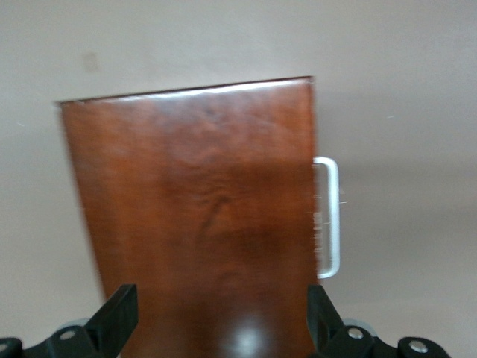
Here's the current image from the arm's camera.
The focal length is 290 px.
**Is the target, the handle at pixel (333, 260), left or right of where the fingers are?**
Right, as far as I can tell.

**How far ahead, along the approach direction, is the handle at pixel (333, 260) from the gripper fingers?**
381 mm ahead.

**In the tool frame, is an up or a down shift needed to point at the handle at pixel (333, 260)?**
Go down.

